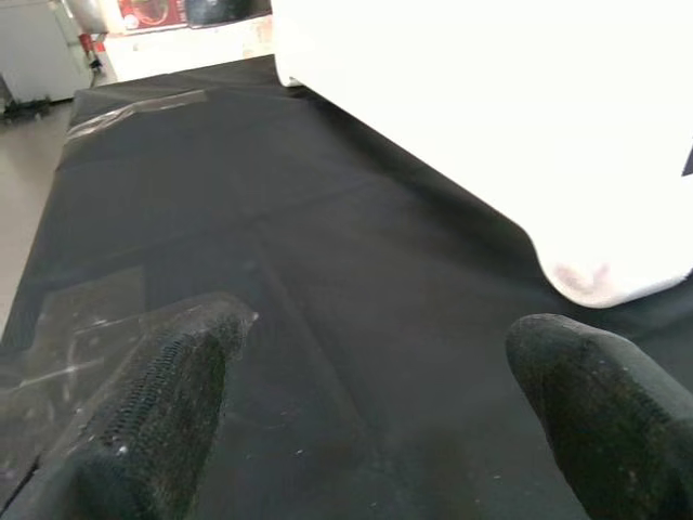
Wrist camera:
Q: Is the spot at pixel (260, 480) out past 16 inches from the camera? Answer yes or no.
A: no
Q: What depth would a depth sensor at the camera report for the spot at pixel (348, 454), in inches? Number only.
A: 7.2
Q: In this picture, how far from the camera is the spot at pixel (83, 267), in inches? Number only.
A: 11.8
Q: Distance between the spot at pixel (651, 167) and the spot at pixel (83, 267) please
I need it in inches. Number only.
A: 12.9
